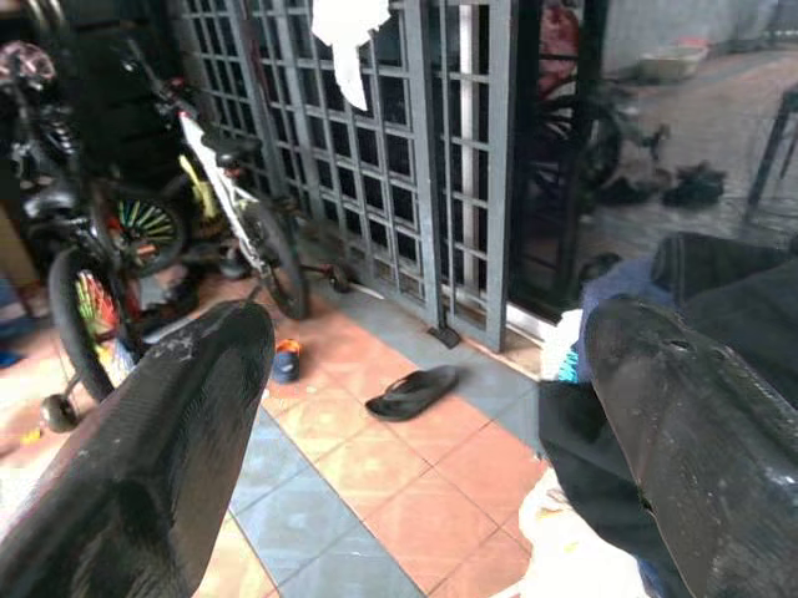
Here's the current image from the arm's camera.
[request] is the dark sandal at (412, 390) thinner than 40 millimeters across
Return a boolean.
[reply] False
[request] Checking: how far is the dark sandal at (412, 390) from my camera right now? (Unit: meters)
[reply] Approx. 1.214 meters
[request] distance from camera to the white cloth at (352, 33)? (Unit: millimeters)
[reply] Approx. 1159 millimeters
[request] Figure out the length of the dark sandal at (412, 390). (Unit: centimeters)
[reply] Approx. 23.4 centimeters
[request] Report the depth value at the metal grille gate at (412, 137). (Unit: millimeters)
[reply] Approx. 1197 millimeters
